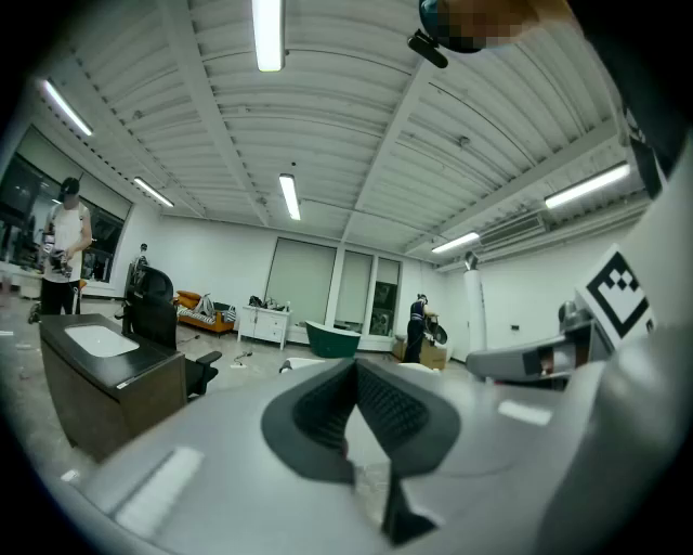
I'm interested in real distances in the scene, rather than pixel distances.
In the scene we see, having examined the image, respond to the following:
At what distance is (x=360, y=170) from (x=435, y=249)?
2253 mm

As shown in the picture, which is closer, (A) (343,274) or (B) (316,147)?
(B) (316,147)

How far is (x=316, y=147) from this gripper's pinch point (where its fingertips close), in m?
2.17

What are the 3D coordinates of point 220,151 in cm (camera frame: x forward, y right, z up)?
(130.6, -149.1, 146.4)

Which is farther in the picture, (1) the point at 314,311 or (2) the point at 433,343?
(1) the point at 314,311

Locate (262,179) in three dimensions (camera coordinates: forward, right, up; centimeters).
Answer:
(214.5, -134.5, 152.8)

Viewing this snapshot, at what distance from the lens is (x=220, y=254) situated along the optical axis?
3337 millimetres

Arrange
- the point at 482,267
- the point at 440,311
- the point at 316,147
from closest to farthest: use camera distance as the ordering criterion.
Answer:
the point at 316,147
the point at 482,267
the point at 440,311

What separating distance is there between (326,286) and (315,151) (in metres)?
2.86

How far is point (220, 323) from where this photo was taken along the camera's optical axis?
2.62 metres

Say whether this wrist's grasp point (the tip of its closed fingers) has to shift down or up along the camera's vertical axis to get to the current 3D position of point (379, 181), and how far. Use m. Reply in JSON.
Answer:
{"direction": "up", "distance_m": 1.365}

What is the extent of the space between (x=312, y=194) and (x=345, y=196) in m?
0.56

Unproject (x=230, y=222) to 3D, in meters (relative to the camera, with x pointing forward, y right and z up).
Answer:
(3.480, -3.008, 1.378)

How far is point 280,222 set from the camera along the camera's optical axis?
3.54 metres

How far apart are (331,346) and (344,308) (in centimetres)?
108.7

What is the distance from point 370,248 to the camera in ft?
13.79

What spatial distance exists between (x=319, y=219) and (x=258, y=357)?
2.89 metres

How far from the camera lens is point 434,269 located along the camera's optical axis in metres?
4.33

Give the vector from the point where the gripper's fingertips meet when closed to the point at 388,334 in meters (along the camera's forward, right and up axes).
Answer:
(3.966, 1.032, -1.461)

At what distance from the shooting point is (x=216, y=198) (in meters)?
2.65

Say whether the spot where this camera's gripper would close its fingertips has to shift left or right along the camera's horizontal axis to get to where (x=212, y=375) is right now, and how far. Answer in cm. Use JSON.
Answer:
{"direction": "left", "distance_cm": 101.6}

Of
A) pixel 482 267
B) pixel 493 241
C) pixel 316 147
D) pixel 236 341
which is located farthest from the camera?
pixel 482 267

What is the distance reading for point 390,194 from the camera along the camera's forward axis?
7.414ft

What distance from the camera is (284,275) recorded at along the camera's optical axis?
3705 mm

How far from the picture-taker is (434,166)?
157.9 cm

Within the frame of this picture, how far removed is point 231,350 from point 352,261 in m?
3.23

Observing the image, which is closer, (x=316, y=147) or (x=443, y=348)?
(x=316, y=147)
